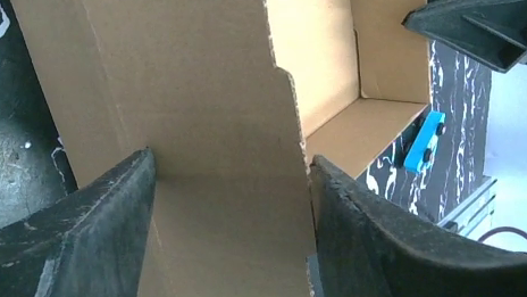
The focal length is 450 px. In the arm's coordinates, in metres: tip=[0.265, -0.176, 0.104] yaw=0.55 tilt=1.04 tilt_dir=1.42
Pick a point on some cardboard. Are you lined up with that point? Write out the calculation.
Cardboard: at (210, 11)
Spot straight below the gripper: (90, 127)
Offset right in the picture ≈ -0.026 m (measured in the arm's xy plane; from this camera angle, the point appears right of the landing spot)
Offset up in the picture ≈ 0.048 m
Picture right, in the arm's axes = (cos(yaw), sin(yaw)) = (cos(0.55), sin(0.55)) = (0.853, 0.523)
Picture up, in the arm's axes = (-sin(yaw), cos(yaw)) = (-0.523, 0.853)
Move = offset right × picture right + offset up × picture up = -0.026 × (0.853, 0.523) + 0.048 × (-0.523, 0.853) = (-0.047, 0.027) m
Target = tip + move = (0.265, -0.176) + (-0.047, 0.027) = (0.218, -0.149) m
Distance to move = √((-0.047)² + 0.027²) = 0.054 m
Lined up (within 0.02 m)? 0.054 ≥ 0.02, so no
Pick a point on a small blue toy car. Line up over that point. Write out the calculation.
Small blue toy car: at (419, 157)
Spot straight below the gripper: (90, 127)
Offset right in the picture ≈ 0.355 m
Offset up in the picture ≈ -0.078 m
Picture right, in the arm's axes = (cos(yaw), sin(yaw)) = (cos(0.55), sin(0.55)) = (0.853, 0.523)
Picture up, in the arm's axes = (-sin(yaw), cos(yaw)) = (-0.523, 0.853)
Move = offset right × picture right + offset up × picture up = 0.355 × (0.853, 0.523) + (-0.078) × (-0.523, 0.853) = (0.344, 0.119) m
Target = tip + move = (0.265, -0.176) + (0.344, 0.119) = (0.609, -0.057) m
Distance to move = √(0.344² + 0.119²) = 0.364 m
Already lined up (within 0.02 m)? 0.364 ≥ 0.02, so no
